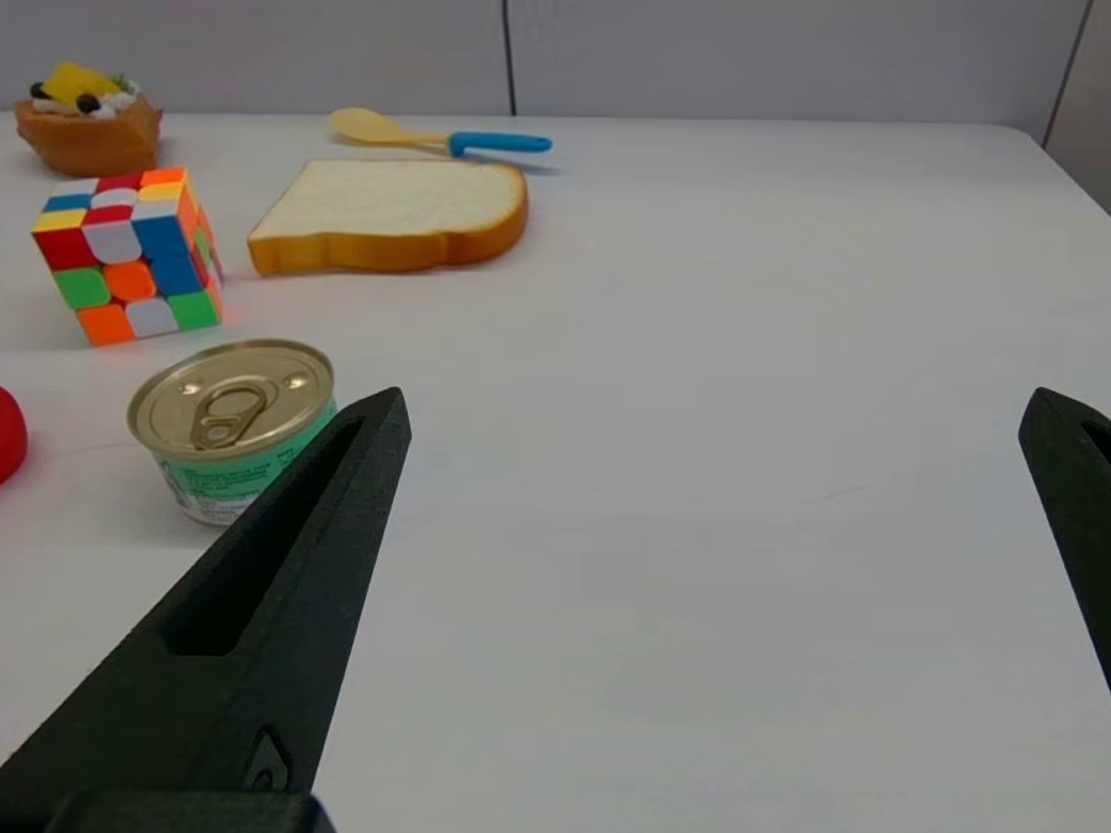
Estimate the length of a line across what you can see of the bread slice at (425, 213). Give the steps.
Actual span ≈ 15.8 cm
Edge pixels: (263, 218), (526, 211)
Apparent span = √((526 − 263)² + (218 − 211)²) = 263 px
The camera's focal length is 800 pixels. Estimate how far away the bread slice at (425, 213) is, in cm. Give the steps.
Distance from the camera = focal length × actual span / apparent span = 800 × 15.8 / 263 = 48.1 cm
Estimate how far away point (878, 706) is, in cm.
25.8
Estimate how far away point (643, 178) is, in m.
0.570
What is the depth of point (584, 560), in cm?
30.4
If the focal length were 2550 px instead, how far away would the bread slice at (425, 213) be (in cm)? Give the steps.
Distance from the camera = focal length × actual span / apparent span = 2550 × 15.8 / 263 = 153.2 cm
